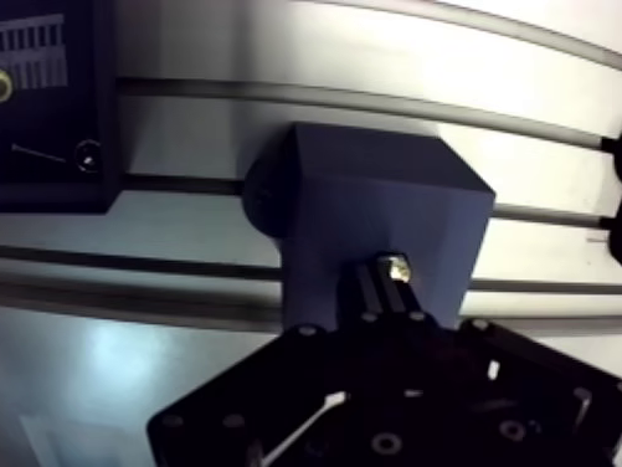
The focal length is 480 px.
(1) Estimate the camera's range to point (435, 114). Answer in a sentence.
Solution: It's about 0.232 m away.
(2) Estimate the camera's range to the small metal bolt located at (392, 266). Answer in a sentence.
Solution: It's about 0.173 m away.
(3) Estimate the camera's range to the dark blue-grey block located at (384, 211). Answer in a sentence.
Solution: It's about 0.171 m away.
